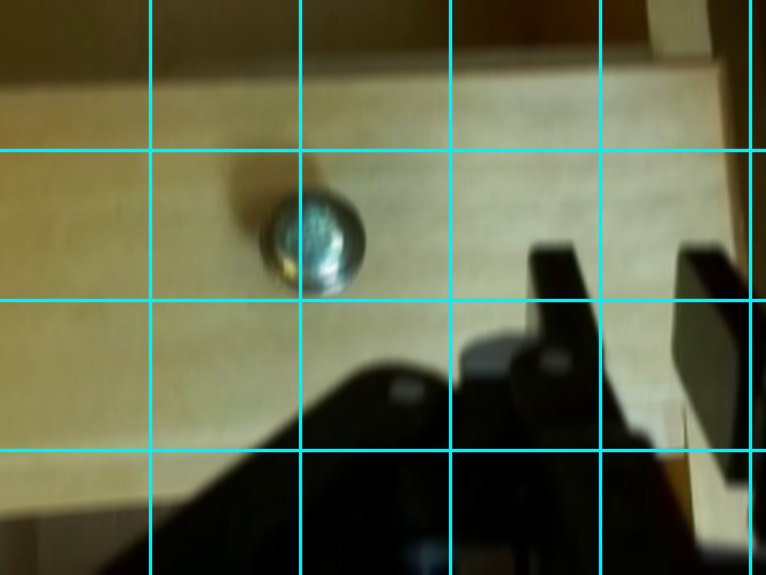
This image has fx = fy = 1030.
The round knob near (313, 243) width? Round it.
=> 2 centimetres.
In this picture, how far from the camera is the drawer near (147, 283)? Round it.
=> 24 centimetres.
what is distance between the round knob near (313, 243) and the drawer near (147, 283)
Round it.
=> 4 centimetres.
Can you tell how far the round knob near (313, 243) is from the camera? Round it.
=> 22 centimetres.
